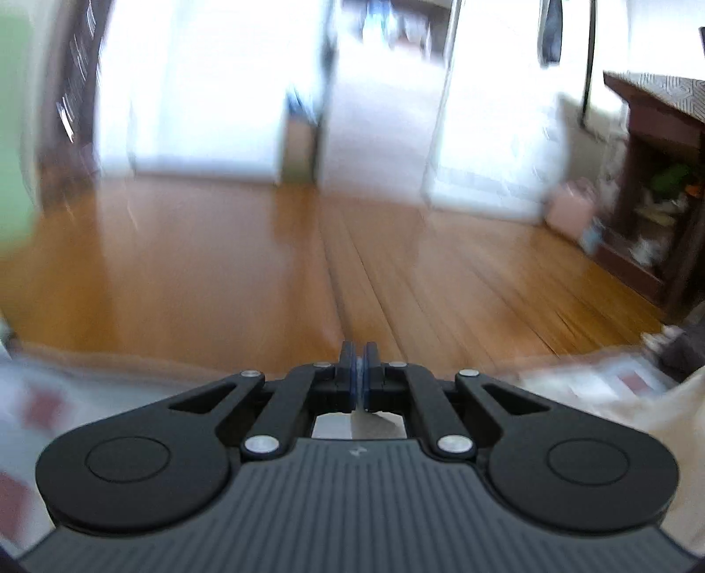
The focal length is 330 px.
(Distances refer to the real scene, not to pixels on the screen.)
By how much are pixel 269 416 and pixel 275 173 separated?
136.5 centimetres

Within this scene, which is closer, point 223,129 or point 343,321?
point 343,321

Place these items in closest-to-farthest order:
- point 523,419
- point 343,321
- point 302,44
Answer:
point 523,419, point 343,321, point 302,44

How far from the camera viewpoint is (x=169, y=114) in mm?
1202

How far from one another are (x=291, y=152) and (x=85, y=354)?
45.14 inches

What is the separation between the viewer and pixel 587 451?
5.2cm

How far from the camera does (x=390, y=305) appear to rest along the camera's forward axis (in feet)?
1.916

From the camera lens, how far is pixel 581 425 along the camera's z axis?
0.197ft

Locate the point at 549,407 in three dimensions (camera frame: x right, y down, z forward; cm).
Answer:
(5.0, 3.0, 7.0)

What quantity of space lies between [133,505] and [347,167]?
4.376ft

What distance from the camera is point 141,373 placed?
12.66 inches

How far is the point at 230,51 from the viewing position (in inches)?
41.96

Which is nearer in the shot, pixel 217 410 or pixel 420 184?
pixel 217 410

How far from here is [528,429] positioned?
6.2 cm

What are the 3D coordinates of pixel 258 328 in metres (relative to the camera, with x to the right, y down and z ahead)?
(-0.139, 0.053, 0.455)

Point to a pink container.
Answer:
(570, 211)

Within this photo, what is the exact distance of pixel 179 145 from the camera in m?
1.265

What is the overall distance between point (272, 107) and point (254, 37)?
353mm
